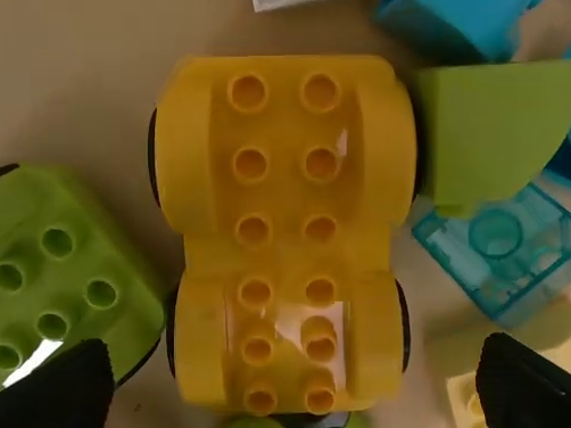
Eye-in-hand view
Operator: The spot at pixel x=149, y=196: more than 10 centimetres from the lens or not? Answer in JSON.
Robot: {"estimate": true}
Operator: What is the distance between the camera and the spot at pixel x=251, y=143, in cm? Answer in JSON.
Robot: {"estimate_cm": 10.1}
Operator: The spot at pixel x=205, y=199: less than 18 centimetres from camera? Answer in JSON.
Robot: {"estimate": true}
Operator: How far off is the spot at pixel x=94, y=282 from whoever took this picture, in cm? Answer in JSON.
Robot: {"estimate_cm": 11.5}
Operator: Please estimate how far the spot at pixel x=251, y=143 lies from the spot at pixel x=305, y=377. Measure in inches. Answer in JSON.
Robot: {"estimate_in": 2.5}
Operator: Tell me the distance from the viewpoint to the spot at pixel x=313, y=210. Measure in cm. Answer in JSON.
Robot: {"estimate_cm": 10.6}
